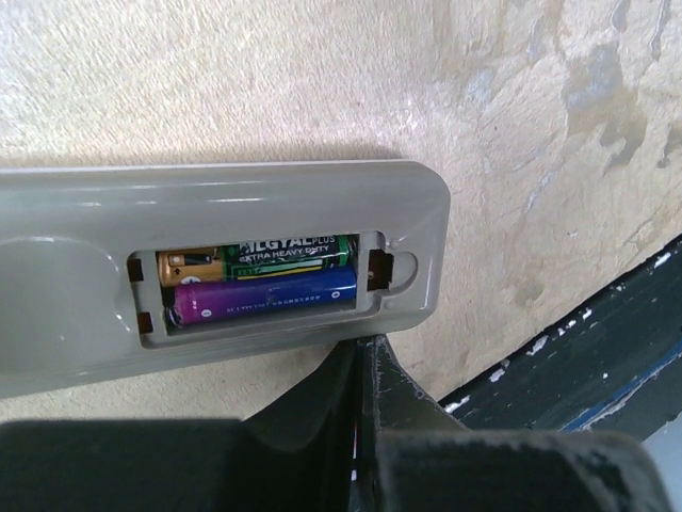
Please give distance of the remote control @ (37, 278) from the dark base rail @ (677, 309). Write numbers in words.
two hundred forty-six millimetres
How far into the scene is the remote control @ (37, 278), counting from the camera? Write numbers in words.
ninety-four millimetres
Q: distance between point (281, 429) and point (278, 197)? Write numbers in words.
forty-nine millimetres
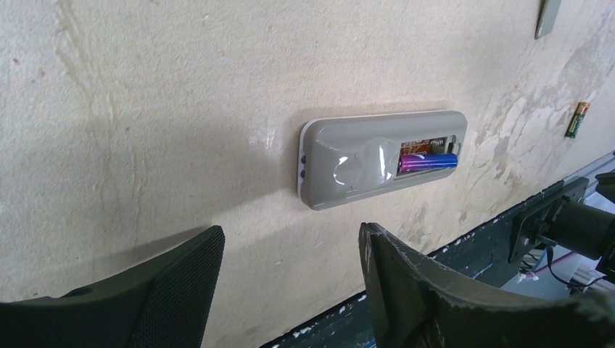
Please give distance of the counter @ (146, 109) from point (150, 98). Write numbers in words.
five millimetres
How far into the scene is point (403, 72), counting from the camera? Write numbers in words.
one hundred ninety-two millimetres
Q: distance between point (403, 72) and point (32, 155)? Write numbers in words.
one hundred eighty-five millimetres
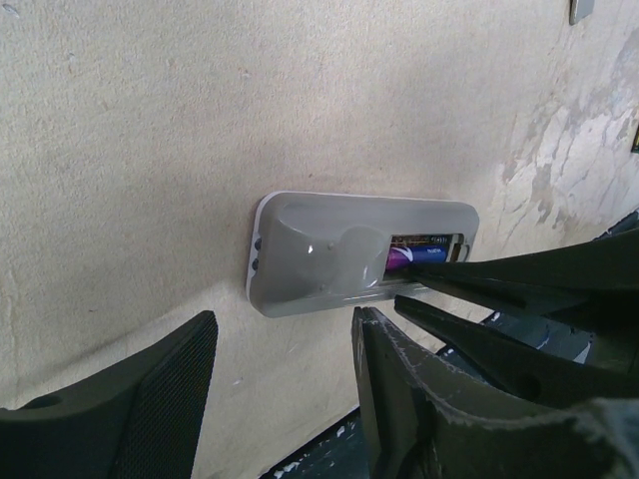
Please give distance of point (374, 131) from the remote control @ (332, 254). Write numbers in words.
sixty-three millimetres
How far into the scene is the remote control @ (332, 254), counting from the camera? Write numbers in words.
one hundred sixty-six millimetres
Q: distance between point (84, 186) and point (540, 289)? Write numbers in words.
one hundred forty-eight millimetres
